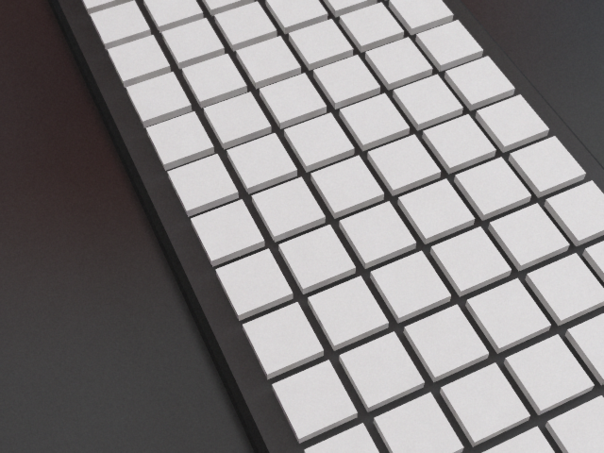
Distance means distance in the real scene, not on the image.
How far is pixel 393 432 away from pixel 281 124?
0.344 feet

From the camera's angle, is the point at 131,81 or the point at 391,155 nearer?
the point at 391,155

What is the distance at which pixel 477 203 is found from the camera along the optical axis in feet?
0.850

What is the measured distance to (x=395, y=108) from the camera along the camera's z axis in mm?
285

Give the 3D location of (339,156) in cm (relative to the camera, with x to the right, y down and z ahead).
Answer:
(1.1, -2.1, 27.1)

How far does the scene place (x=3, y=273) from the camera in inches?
10.53

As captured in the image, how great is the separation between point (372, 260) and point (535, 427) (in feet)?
0.202

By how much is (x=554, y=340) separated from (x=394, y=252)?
4.8cm

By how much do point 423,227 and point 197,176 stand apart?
0.068 meters

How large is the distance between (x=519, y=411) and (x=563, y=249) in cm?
5.3

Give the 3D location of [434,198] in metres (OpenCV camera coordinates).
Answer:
(0.038, -0.008, 0.260)

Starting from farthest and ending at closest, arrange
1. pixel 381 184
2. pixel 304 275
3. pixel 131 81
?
pixel 131 81 > pixel 381 184 > pixel 304 275

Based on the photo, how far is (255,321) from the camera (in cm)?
23.8

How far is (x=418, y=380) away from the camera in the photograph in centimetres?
22.7

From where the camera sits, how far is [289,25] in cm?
30.3

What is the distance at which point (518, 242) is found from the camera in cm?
25.1

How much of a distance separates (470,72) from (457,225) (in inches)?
2.39

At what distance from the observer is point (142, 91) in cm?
28.6

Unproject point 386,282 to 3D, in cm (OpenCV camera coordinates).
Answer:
(2.3, 1.5, 24.4)

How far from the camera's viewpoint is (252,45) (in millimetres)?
297

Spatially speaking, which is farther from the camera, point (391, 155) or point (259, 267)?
point (391, 155)

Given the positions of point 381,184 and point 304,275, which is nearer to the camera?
point 304,275

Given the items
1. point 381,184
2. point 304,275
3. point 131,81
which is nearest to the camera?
point 304,275
